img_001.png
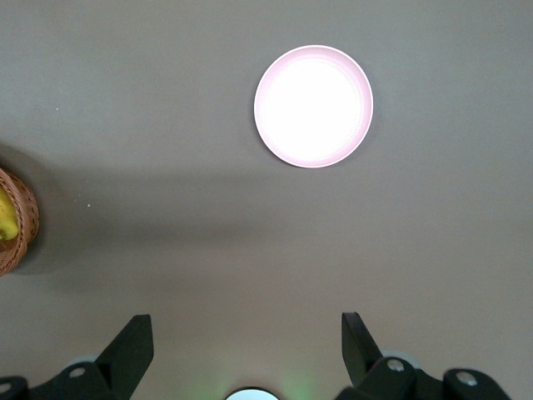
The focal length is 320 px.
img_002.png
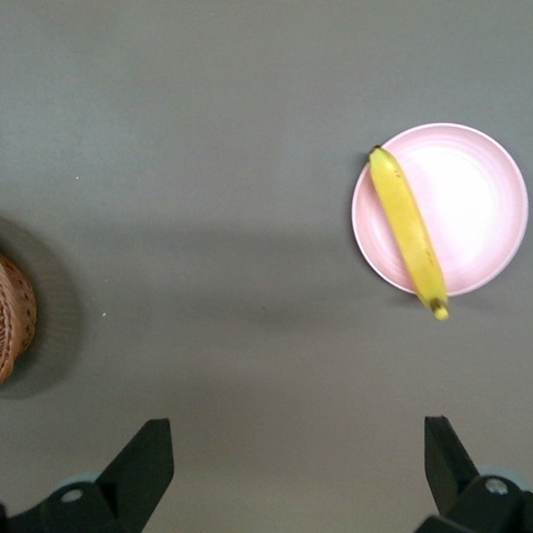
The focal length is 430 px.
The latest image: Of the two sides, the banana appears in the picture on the right.
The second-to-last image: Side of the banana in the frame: left.
